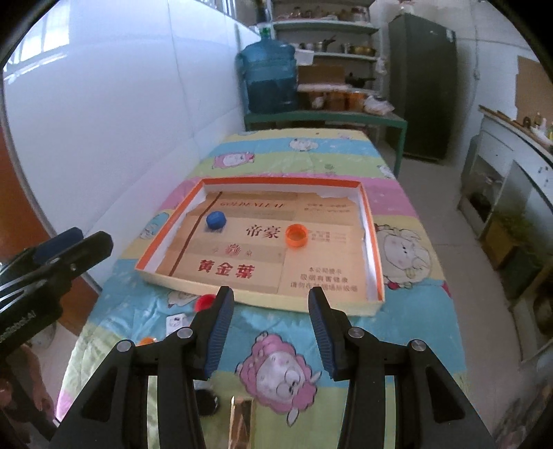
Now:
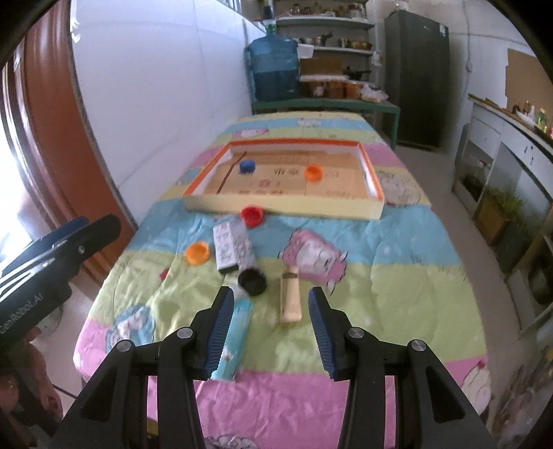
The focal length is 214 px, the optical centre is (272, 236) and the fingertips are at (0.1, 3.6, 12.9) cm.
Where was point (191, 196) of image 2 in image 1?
[143, 270]
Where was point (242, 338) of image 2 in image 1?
out of view
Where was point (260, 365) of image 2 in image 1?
out of view
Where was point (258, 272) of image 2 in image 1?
[209, 393]
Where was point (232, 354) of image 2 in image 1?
out of view
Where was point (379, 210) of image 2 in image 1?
[377, 306]
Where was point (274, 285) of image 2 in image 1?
[227, 408]
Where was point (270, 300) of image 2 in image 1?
[221, 425]
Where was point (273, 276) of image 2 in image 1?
[226, 396]
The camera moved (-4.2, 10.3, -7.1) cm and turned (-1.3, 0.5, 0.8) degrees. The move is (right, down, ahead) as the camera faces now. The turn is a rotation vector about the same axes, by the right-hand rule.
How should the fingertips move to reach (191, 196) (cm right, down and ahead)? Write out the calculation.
Match in image 1: (143, 270)
Lens distortion: too large to triangulate
Depth ≈ 30.3 cm
Right of the camera ≈ -12.3 cm
Down from the camera ≈ -6.1 cm
From the fingertips = (right, down, depth) - fingertips = (-12.3, -6.1, 30.3) - (0.1, 3.6, 12.9) = (-12.4, -9.7, 17.4) cm
Is that point where the fingertips would close? no
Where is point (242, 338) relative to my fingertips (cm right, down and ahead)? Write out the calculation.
Match in image 1: out of view, so can't triangulate
Depth ≈ 17.5 cm
Right of the camera ≈ -2.7 cm
Down from the camera ≈ 9.2 cm
From the fingertips = (right, down, depth) - fingertips = (-2.7, 9.2, 17.5) - (0.1, 3.6, 12.9) = (-2.8, 5.6, 4.6) cm
Is that point where the fingertips would close? no
